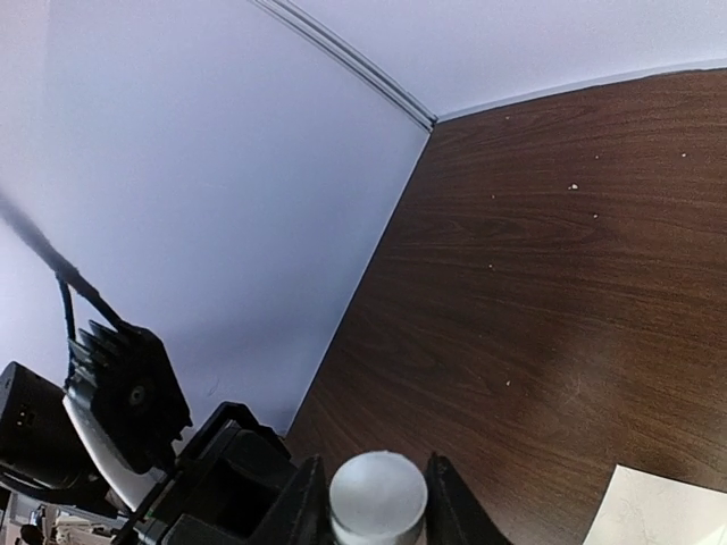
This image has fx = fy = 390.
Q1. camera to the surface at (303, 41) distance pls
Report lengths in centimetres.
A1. 64.2 cm

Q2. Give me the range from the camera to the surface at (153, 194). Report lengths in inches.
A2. 21.6 in

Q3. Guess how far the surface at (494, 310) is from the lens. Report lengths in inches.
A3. 16.7 in

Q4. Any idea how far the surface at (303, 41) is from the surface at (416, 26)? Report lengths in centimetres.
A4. 22.8 cm

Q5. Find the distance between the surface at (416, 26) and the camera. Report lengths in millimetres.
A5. 544 mm

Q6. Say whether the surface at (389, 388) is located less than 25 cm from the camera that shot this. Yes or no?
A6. no

